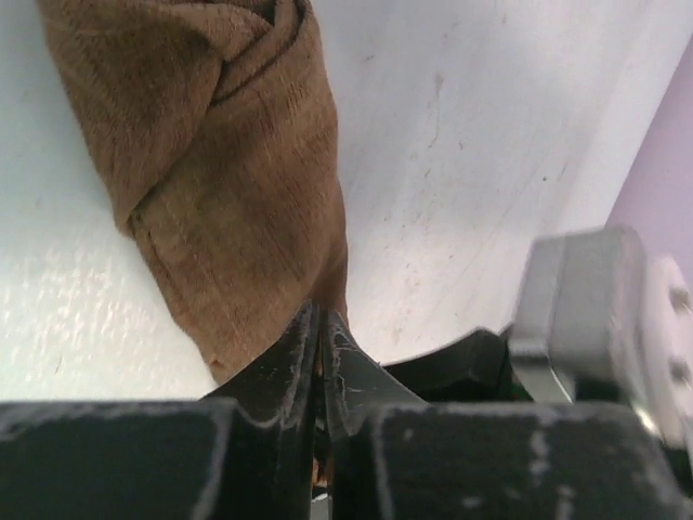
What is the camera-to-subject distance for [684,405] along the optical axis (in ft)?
0.335

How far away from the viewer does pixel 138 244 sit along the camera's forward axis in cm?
14.5

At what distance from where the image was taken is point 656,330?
98mm

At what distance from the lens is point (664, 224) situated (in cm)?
73.9

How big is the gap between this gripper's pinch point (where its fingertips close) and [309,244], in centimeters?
2.6

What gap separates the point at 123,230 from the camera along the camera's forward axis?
140 mm

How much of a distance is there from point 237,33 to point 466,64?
0.190 m

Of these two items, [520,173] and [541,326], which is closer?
[541,326]

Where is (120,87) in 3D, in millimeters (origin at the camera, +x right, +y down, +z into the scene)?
(-56, -43, 113)

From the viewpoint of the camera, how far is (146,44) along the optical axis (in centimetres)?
11.0

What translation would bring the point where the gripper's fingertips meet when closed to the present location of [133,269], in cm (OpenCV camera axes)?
(-6.6, -1.5, 1.2)

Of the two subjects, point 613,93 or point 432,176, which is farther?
point 613,93

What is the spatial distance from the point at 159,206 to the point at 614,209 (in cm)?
80.9

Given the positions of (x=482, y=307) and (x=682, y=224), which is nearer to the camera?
(x=482, y=307)

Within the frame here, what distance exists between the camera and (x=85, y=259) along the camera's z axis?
0.480 feet

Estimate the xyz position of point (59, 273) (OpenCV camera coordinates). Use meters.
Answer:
(-0.091, 0.004, 0.141)

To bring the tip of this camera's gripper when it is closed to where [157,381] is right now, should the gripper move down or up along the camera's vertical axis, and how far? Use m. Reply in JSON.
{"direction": "down", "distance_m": 0.032}

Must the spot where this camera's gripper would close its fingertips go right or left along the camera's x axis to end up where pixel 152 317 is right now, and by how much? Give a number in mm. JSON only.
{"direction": "left", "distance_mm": 65}

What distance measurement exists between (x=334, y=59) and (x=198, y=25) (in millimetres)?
93

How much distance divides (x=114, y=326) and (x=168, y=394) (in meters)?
0.047

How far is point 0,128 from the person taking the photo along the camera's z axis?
11.6cm

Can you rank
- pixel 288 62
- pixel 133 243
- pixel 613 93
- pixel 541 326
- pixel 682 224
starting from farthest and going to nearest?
pixel 682 224, pixel 613 93, pixel 133 243, pixel 288 62, pixel 541 326

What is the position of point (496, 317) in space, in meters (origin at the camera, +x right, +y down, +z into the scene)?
(0.159, 0.062, 0.505)

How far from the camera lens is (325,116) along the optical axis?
0.479 ft

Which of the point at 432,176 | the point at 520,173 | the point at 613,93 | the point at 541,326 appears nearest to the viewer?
the point at 541,326

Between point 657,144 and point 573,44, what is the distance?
1.560 ft

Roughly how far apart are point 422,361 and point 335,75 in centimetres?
12.4
